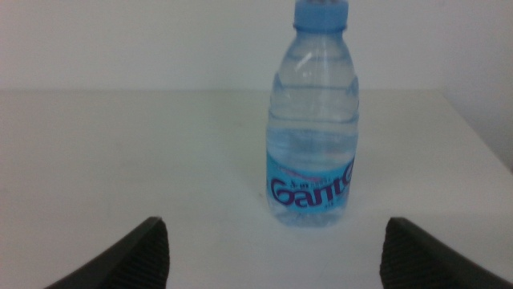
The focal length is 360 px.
The side offset from the fingertips to the bottle works out to 3 centimetres right.
Measured in the wrist cam image, the blue cap's vertical distance from the end effector's aim line is 7 centimetres up.
In this image, the depth of the blue cap is roughly 19 centimetres.
Laterally, the blue cap lies away from the gripper tips by 3 centimetres right.
